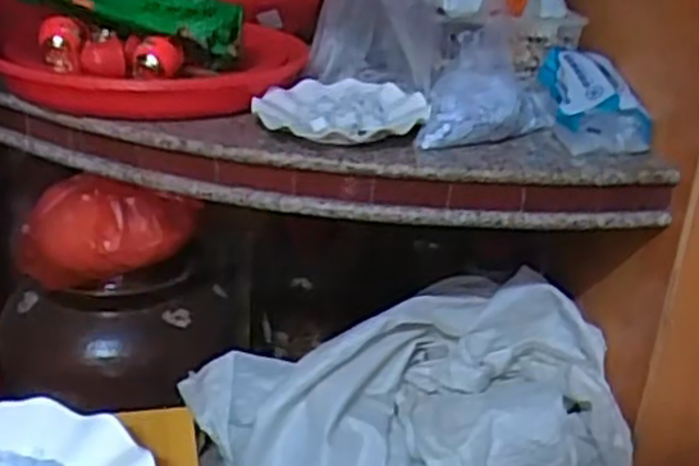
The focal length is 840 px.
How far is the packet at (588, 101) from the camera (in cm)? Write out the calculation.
Edges: (548, 50), (649, 149)
True size: about 15.6 cm
Size in pixels = sqrt((649 - 548)^2 + (149 - 50)^2) = 141 px
Depth = focal length * true size / size in pixels = 840 * 15.6 / 141 = 92.9 cm
